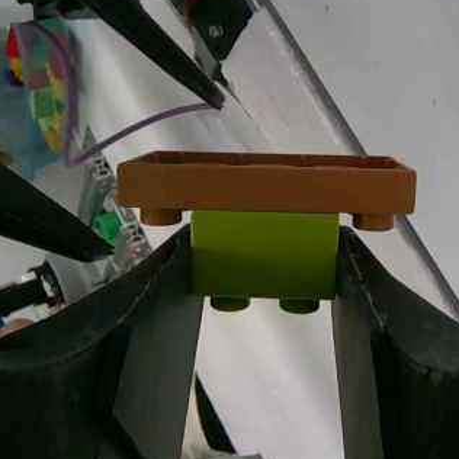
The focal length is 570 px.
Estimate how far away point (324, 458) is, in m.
0.65
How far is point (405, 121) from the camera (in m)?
0.37
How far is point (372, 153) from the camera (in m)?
0.40
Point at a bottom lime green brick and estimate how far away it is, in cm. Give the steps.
Pixel: (250, 253)
Opposite edges: (263, 296), (265, 213)
Size in the image = √((265 - 263)² + (296 - 213)²) = 83 px
Real size ≈ 1.8 cm
Distance from the camera = focal length × real size / size in the image = 570 × 1.8 / 83 = 12.4 cm
